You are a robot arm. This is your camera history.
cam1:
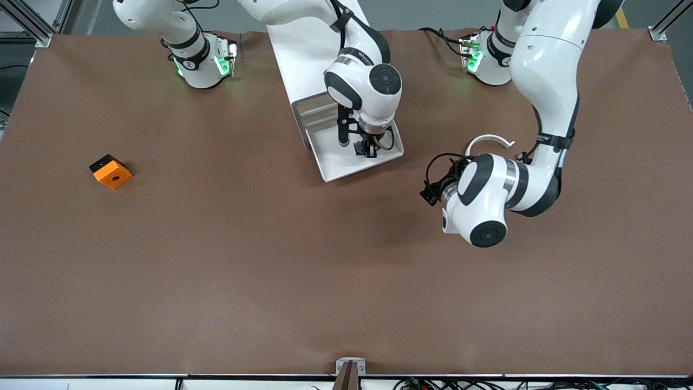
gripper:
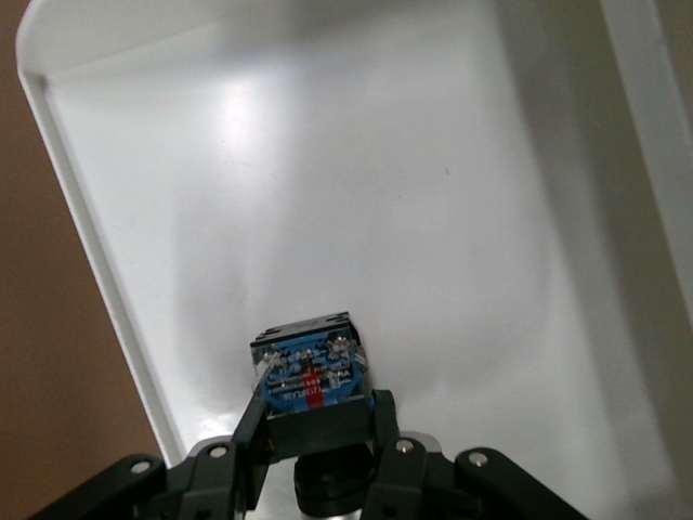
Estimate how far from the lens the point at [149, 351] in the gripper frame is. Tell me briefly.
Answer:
Roughly 0.158 meters.
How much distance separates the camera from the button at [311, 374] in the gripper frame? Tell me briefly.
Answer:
The depth is 0.131 meters.
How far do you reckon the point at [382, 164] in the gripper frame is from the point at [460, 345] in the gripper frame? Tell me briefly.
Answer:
About 0.076 meters apart.
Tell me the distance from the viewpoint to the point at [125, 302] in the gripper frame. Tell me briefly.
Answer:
Depth: 0.156 meters.
